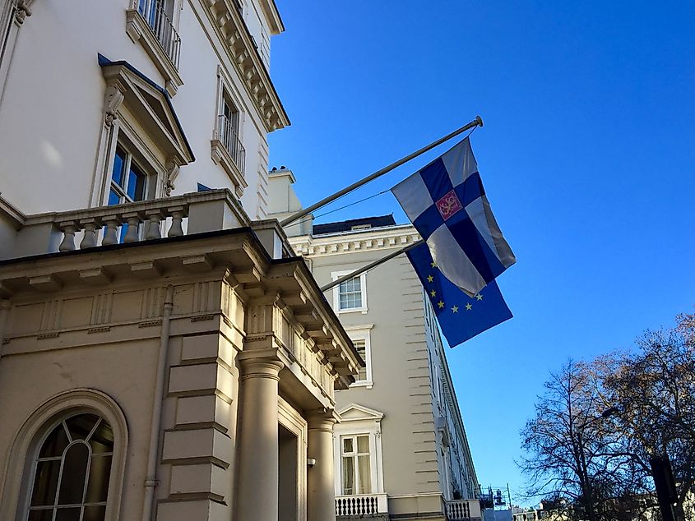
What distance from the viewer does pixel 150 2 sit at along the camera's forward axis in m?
16.6

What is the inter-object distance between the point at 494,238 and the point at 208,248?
6426mm

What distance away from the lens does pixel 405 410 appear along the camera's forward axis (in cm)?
3422

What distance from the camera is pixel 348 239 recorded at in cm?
3847

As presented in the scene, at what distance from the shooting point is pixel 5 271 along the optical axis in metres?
10.3

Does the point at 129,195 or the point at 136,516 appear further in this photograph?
the point at 129,195

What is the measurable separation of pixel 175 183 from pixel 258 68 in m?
7.13

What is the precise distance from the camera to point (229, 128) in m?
20.2

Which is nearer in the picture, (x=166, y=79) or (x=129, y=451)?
(x=129, y=451)

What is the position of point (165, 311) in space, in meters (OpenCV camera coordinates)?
(-2.42, 0.69, 9.94)

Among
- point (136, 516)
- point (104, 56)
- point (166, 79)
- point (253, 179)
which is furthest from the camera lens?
point (253, 179)

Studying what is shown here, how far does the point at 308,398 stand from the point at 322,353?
3.13ft

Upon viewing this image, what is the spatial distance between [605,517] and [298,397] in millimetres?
23863

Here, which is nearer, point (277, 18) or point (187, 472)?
point (187, 472)

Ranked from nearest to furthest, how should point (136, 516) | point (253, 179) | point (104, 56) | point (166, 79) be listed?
1. point (136, 516)
2. point (104, 56)
3. point (166, 79)
4. point (253, 179)

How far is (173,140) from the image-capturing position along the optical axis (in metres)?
15.5

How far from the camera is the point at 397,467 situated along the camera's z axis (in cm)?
3331

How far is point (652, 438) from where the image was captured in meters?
32.2

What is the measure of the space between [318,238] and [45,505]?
97.7 feet

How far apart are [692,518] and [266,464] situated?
30.8 meters

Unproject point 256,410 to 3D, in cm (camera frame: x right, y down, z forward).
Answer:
(-126, 207, 1026)

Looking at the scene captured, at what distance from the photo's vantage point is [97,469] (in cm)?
948

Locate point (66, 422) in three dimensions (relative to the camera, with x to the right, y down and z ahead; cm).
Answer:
(-373, 215, 988)
